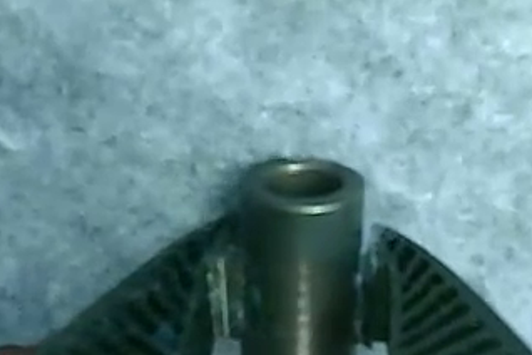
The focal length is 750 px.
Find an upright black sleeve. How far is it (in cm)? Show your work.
Position in the image: (298, 275)
Edges: (243, 287), (358, 287)
Size in pixels = 358 - 243 = 115 px
Real size ≈ 1.7 cm
Distance = focal length × real size / size in pixels = 750 × 1.7 / 115 = 11.1 cm
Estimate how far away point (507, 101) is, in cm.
11.5
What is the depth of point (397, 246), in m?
0.115
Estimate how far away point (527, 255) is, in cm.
12.2
